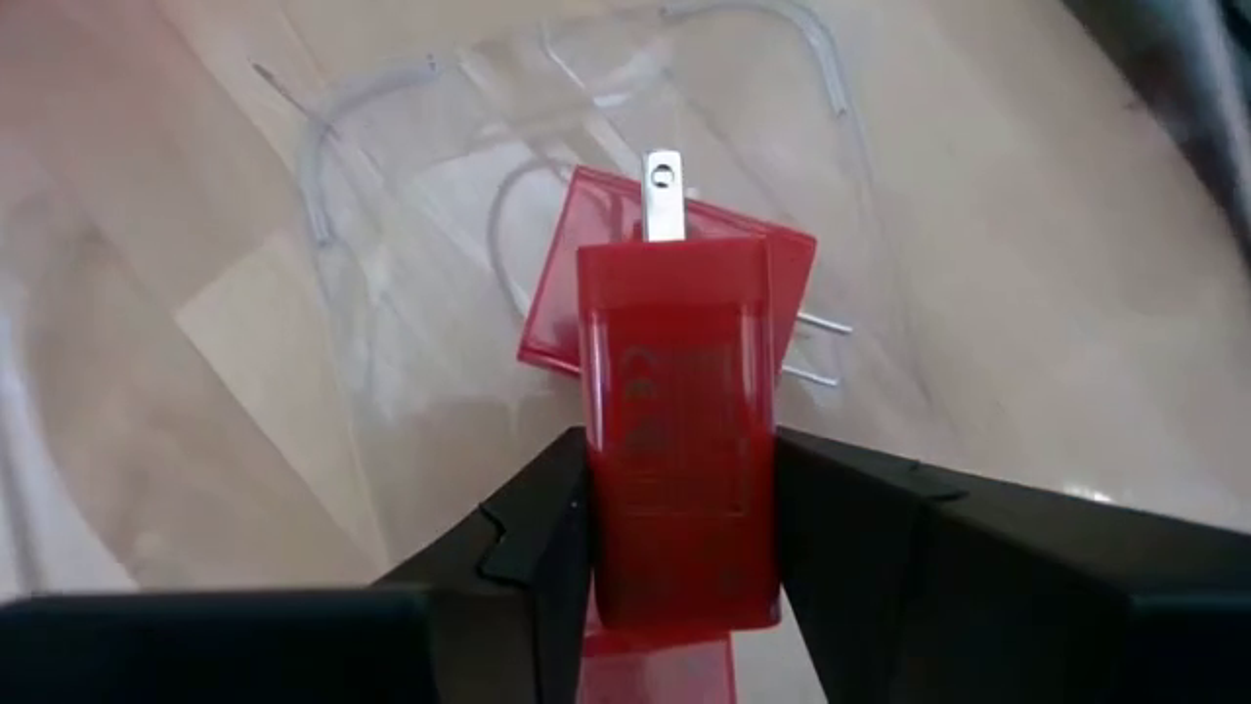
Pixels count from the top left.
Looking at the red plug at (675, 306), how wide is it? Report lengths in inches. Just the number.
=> 1.1
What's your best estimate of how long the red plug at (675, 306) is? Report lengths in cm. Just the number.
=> 7.9
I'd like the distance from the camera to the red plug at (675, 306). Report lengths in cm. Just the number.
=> 9.2
